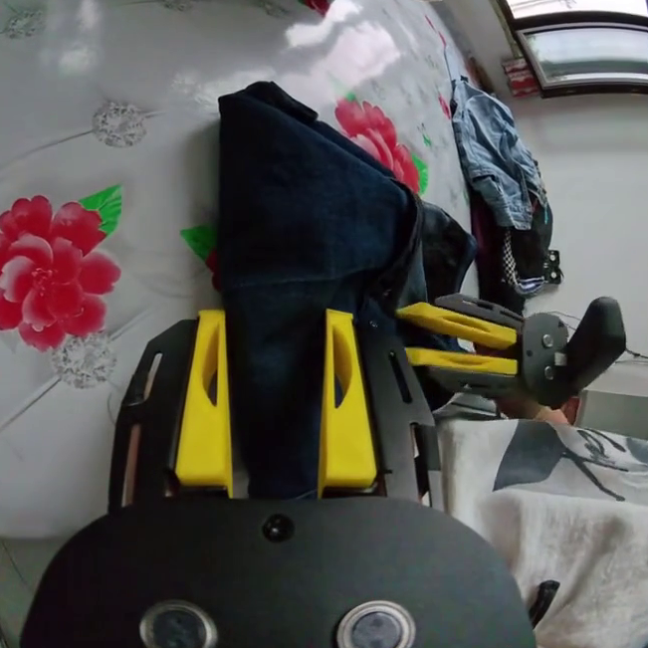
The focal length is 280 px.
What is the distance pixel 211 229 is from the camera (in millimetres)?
166

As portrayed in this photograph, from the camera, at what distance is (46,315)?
0.315 feet

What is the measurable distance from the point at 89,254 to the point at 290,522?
155 mm

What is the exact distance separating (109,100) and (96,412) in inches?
7.49

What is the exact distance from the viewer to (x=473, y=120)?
0.632m

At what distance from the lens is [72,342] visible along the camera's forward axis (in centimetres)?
10.7

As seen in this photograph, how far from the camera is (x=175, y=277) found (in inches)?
5.92

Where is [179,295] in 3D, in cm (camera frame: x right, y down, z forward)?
(-8.7, -1.7, 15.3)

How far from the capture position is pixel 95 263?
0.115 meters

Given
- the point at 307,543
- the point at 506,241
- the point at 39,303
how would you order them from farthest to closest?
the point at 506,241 → the point at 39,303 → the point at 307,543

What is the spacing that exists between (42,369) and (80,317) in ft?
0.117

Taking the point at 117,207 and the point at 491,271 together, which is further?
the point at 491,271

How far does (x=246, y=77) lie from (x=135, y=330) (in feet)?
0.725

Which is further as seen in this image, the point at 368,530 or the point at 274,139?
the point at 274,139

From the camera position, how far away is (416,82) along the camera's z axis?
0.453 metres

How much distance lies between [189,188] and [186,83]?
8.9cm

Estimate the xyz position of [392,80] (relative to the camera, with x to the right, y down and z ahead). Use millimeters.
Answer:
(134, -413, 365)

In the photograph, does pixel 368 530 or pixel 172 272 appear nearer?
pixel 368 530

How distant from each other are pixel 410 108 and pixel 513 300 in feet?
2.045

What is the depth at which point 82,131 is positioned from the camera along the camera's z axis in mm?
97

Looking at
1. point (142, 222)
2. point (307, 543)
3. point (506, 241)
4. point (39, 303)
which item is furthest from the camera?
point (506, 241)

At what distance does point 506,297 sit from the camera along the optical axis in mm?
742

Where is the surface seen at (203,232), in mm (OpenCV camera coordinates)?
(-76, -59, 162)
